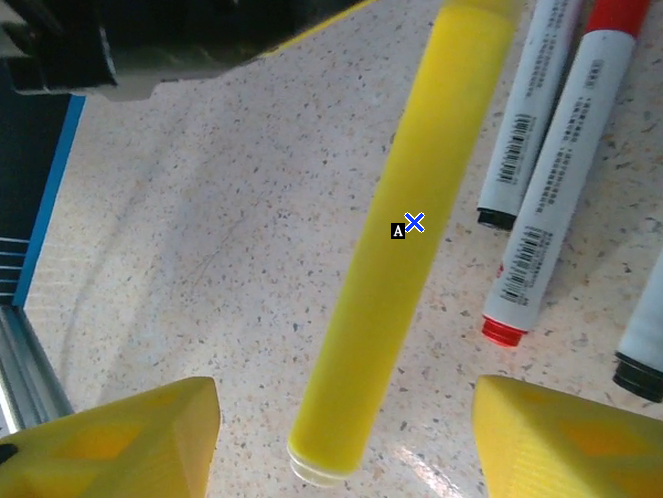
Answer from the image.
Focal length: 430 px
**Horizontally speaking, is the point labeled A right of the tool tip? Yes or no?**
Yes

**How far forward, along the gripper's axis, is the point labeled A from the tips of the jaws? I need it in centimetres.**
Around 1.0 cm

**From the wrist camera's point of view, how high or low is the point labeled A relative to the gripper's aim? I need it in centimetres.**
3.7 cm up

